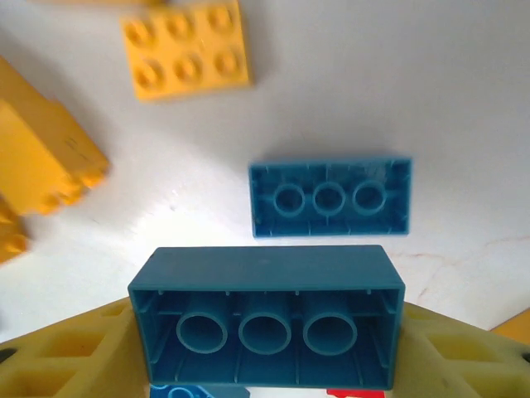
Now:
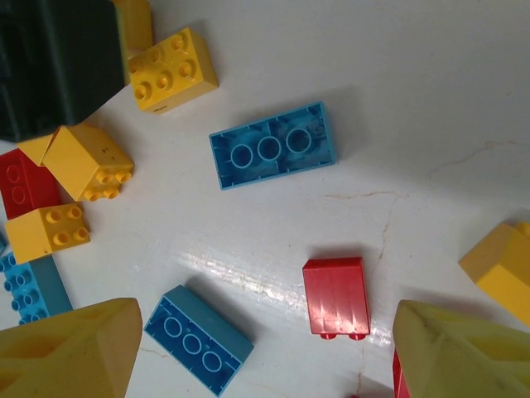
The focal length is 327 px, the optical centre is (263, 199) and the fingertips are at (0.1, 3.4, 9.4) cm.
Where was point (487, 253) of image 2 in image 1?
out of view
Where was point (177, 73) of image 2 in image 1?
[212, 64]
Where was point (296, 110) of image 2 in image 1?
[377, 161]
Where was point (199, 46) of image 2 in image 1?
[245, 30]
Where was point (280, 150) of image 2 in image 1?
[342, 203]
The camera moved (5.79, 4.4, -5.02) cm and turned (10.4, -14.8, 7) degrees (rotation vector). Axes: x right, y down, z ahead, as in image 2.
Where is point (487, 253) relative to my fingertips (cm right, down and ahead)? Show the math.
Match in image 1: out of view, so can't triangulate
Depth by eye: about 14.6 cm
Right of the camera = (x - centre x) * depth / focal length = (487 - 263) * 14.6 / 327 = 10.0 cm
Down from the camera = (y - centre y) * depth / focal length = (253 - 199) * 14.6 / 327 = 2.4 cm
Offset = (right, down, depth) - fingertips = (10.0, 2.4, 14.6) - (0.1, 3.4, 9.4) = (9.9, -1.0, 5.2) cm
Between the fingers? no
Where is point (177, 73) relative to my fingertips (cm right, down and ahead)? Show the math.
Match in image 1: (212, 64)
Lens distortion: small
Without the rotation = (212, 64) rotated by (-10.4, 14.8, -7) degrees = (286, 132)
Shift in x = 286 - 177 = 109 px
Pixels from centre = 286 - 263 = 23 px
Depth = (focal length * move right - pixels from centre * move ahead) / shift = (327 * 5.79 - 23 * (-5.02)) / 109 = (1893.33 - (-115.46)) / 109 = 2008.79 / 109 = 18.4 cm
Right of the camera = (x - centre x) * depth / focal length = (177 - 263) * 18.4 / 327 = -4.8 cm
Down from the camera = (y - centre y) * depth / focal length = (73 - 199) * 18.4 / 327 = -7.1 cm
Offset = (right, down, depth) - fingertips = (-4.8, -7.1, 18.4) - (0.1, 3.4, 9.4) = (-4.9, -10.5, 9.0) cm
Between the fingers? no
